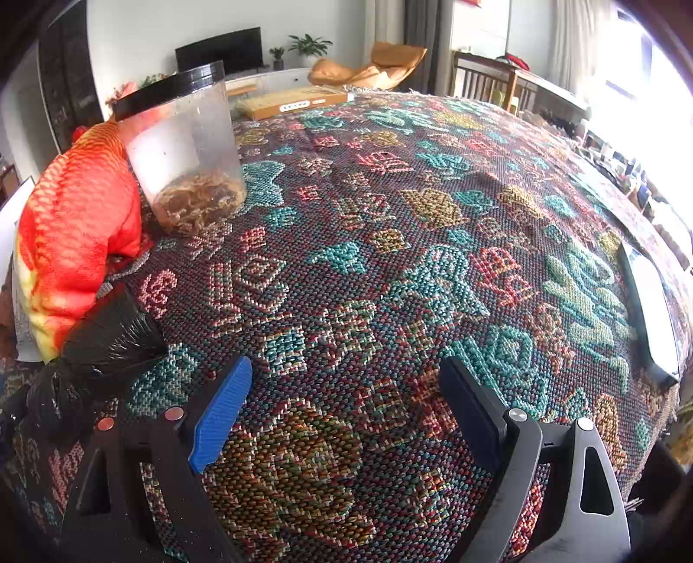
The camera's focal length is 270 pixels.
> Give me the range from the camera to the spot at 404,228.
Around 176 mm.
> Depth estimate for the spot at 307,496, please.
The depth is 78 mm.
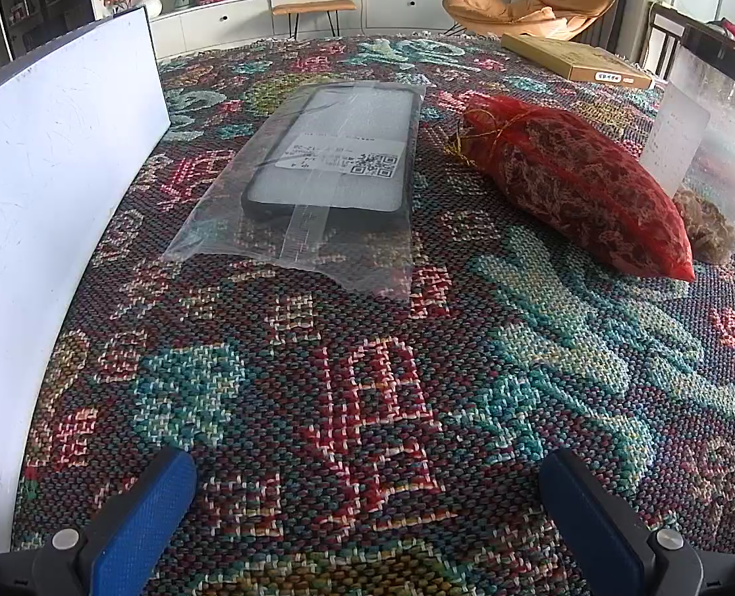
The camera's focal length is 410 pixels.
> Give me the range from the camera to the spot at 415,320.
Around 140 mm.
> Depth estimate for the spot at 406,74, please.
The depth is 323 mm.
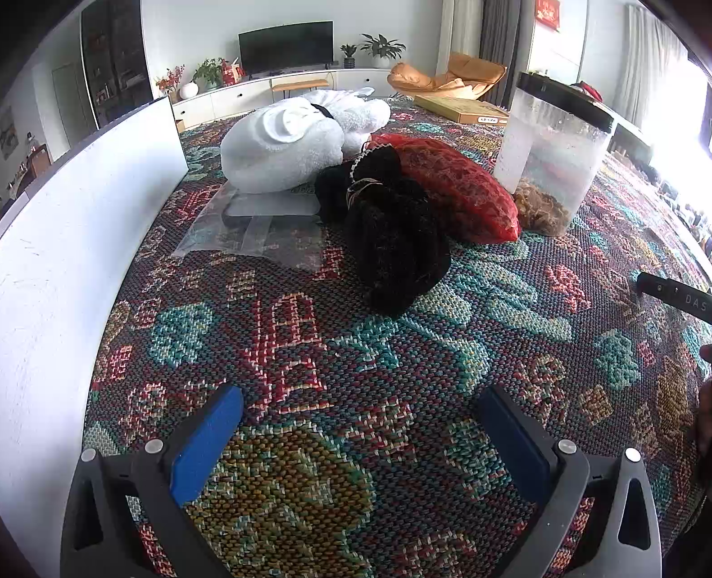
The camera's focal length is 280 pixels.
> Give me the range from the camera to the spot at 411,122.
Around 349 mm.
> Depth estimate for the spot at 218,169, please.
The depth is 252 mm.
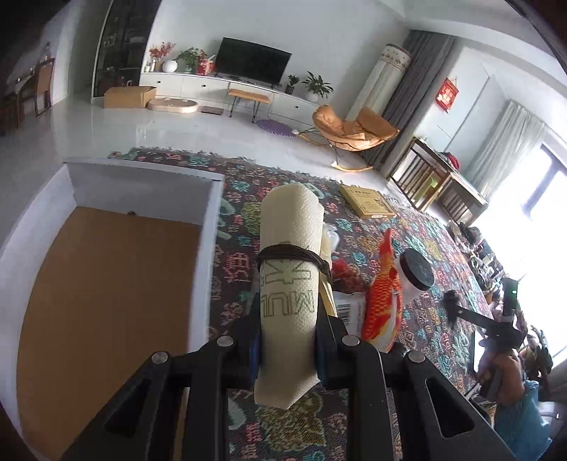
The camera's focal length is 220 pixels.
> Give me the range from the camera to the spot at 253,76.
Around 2057 mm.
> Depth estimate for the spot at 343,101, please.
The depth is 2455 mm.
